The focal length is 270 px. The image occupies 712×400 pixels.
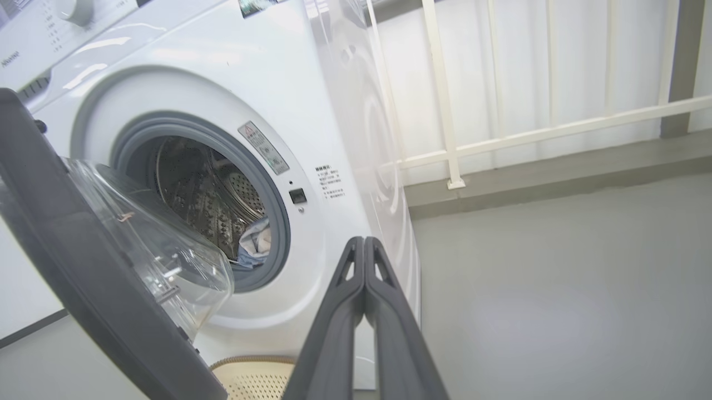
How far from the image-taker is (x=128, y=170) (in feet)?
1.401

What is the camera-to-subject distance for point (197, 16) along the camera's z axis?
11.77 inches

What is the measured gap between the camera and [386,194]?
0.501 m

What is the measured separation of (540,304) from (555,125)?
71.0cm

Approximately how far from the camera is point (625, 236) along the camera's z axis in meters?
0.705

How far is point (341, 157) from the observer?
329 millimetres

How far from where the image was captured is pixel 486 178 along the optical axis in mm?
1104

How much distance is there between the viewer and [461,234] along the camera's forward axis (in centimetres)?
95.1

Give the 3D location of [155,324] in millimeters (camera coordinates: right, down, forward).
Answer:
(-151, 96, 199)

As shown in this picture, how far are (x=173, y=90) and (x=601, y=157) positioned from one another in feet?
4.328

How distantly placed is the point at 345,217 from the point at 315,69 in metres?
0.183

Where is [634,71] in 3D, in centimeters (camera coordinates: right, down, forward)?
(94.6, -43.2, 86.6)

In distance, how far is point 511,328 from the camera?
0.573 metres

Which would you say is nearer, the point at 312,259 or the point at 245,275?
the point at 312,259

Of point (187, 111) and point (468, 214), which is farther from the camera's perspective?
point (468, 214)

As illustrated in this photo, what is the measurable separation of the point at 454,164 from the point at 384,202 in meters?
0.693

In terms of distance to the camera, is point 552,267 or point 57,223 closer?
point 57,223

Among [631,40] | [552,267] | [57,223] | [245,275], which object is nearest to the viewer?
[57,223]

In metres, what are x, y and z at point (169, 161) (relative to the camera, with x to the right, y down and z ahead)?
(-0.371, -0.073, 0.533)

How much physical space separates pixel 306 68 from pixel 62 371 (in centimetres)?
129.8

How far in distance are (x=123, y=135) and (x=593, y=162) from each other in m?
1.357

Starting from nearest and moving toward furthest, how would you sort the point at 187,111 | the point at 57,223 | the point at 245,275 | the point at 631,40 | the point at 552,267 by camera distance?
1. the point at 57,223
2. the point at 187,111
3. the point at 245,275
4. the point at 552,267
5. the point at 631,40

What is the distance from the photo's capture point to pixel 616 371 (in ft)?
1.411
